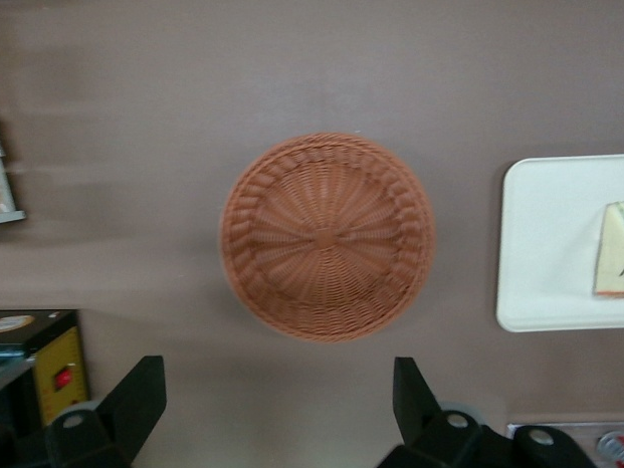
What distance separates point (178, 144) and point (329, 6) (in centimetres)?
28.3

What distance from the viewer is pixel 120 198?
58.0 centimetres

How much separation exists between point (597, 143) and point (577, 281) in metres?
0.21

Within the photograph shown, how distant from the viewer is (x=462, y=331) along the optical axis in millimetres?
614

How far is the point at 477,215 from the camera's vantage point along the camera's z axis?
579 millimetres

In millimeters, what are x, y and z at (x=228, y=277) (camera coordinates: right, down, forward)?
(-116, 61, 541)

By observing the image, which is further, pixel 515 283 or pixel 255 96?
pixel 515 283

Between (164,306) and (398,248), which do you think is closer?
(398,248)

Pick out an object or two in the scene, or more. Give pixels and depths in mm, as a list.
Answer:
- sandwich (611, 251): 585 mm
- basket (328, 236): 578 mm

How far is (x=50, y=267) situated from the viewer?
60.1 cm

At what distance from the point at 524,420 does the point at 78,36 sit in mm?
899

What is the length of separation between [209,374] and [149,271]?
0.19m

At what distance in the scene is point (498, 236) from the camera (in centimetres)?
58.5

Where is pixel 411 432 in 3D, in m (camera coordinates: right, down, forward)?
(0.031, 0.062, 0.120)

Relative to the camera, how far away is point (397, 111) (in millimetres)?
553

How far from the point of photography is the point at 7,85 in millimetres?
552

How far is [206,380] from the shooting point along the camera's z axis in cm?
63.4

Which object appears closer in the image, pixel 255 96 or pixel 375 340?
pixel 255 96
